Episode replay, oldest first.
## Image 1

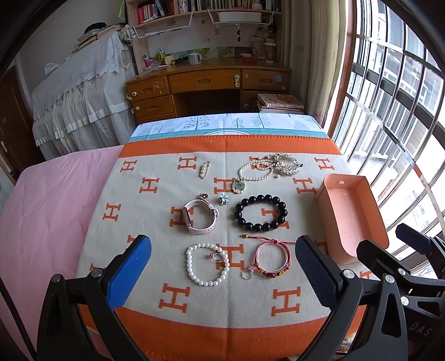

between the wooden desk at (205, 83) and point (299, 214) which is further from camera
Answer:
The wooden desk at (205, 83).
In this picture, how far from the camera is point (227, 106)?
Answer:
1.272 meters.
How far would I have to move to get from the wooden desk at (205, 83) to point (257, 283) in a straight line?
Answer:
1.156 meters.
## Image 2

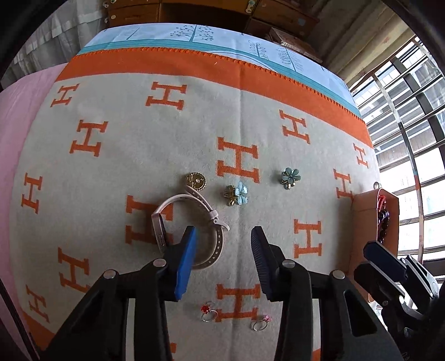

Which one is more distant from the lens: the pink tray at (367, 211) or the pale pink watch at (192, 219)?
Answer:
The pink tray.
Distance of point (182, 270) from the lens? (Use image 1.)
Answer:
0.249 meters.
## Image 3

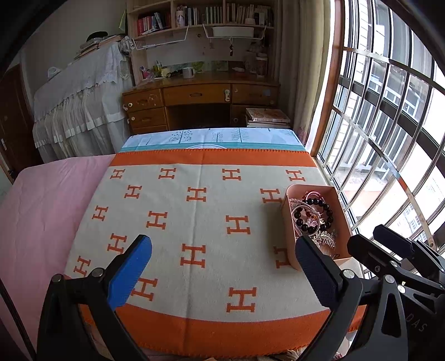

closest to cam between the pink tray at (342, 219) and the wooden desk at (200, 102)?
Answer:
The pink tray.
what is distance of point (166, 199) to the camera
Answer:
0.387 meters.
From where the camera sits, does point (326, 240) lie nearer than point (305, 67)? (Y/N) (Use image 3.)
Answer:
Y.
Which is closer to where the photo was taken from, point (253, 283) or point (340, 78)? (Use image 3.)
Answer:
Point (253, 283).
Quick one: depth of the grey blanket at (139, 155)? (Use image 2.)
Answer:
0.153 meters.
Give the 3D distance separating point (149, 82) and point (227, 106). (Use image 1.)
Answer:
0.640 meters.
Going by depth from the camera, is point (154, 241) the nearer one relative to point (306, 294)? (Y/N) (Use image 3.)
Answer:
N.
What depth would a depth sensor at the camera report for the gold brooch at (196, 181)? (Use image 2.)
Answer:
0.157 meters.
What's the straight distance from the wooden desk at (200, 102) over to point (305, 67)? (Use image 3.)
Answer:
0.757 meters.
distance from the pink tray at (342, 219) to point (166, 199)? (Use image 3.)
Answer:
0.396 meters.
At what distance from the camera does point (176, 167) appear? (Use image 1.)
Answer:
0.398 meters.
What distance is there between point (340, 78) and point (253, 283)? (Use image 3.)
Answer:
1.059 meters.
